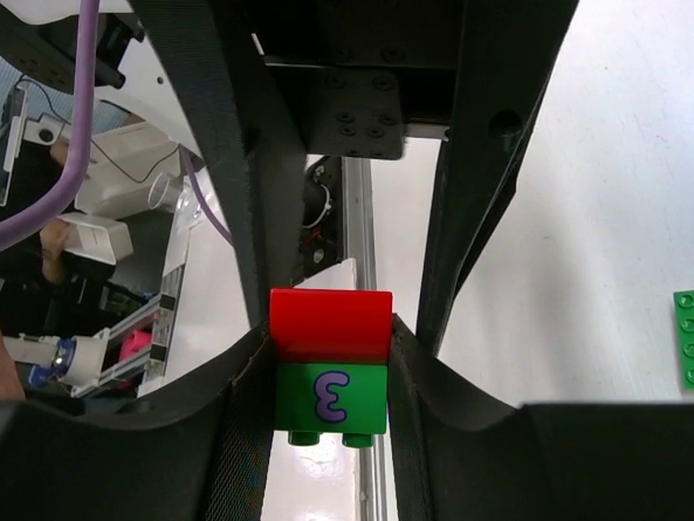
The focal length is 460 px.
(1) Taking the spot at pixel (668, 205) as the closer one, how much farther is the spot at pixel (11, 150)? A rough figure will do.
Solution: 36 cm.
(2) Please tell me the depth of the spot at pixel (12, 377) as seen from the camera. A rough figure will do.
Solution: 80 cm.
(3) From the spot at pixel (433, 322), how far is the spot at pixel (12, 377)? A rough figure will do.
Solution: 93 cm.
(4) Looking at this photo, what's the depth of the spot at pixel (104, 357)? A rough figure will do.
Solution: 109 cm.
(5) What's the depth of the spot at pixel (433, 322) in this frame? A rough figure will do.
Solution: 13 cm.
